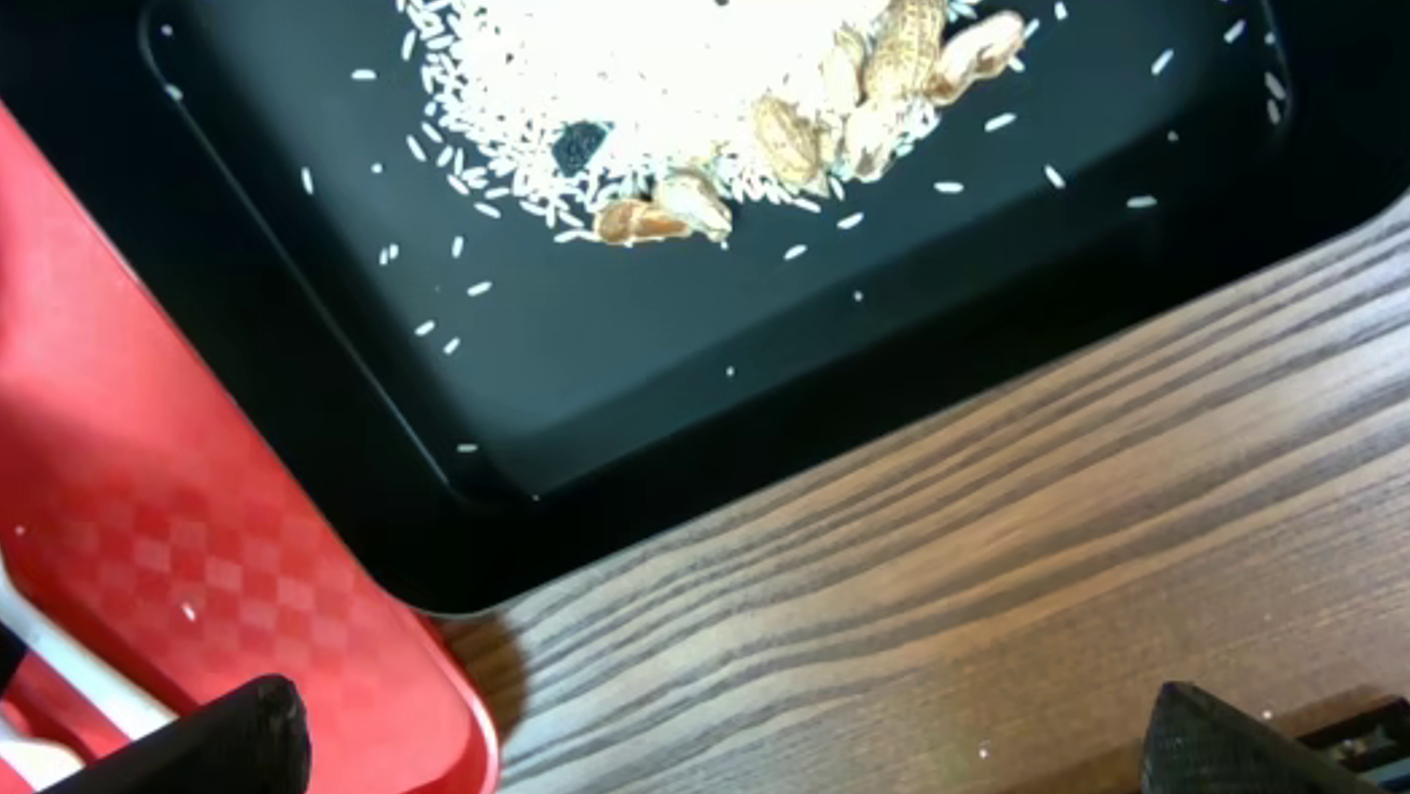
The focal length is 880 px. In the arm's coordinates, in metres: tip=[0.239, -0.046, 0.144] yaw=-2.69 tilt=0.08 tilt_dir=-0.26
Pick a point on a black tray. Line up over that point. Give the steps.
Black tray: at (674, 367)
Where the gripper would land: (762, 325)
Gap right in the image ≈ -0.025 m
Gap up in the image ≈ -0.013 m
Image right, in the arm's axes = (cos(yaw), sin(yaw)) = (cos(-2.69), sin(-2.69)) = (-0.900, -0.436)
Image up, in the arm's axes = (-sin(yaw), cos(yaw)) = (0.436, -0.900)
Move = gap right × image right + gap up × image up = -0.025 × (-0.900, -0.436) + (-0.013) × (0.436, -0.900) = (0.017, 0.023) m
Target = tip + move = (0.239, -0.046) + (0.017, 0.023) = (0.256, -0.023) m
Length of the move = √(0.017² + 0.023²) = 0.029 m
Lined up to begin with (within 0.02 m)? 0.029 ≥ 0.02, so no
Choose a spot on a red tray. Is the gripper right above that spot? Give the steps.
Red tray: at (71, 421)
Where the gripper would land: (762, 325)
Gap right in the image ≈ -0.214 m
Gap up in the image ≈ -0.037 m
Image right, in the arm's axes = (cos(yaw), sin(yaw)) = (cos(-2.69), sin(-2.69)) = (-0.900, -0.436)
Image up, in the arm's axes = (-sin(yaw), cos(yaw)) = (0.436, -0.900)
Move = gap right × image right + gap up × image up = -0.214 × (-0.900, -0.436) + (-0.037) × (0.436, -0.900) = (0.176, 0.127) m
Target = tip + move = (0.239, -0.046) + (0.176, 0.127) = (0.415, 0.081) m
Length of the move = √(0.176² + 0.127²) = 0.217 m
Lined up (within 0.02 m)? 0.217 ≥ 0.02, so no
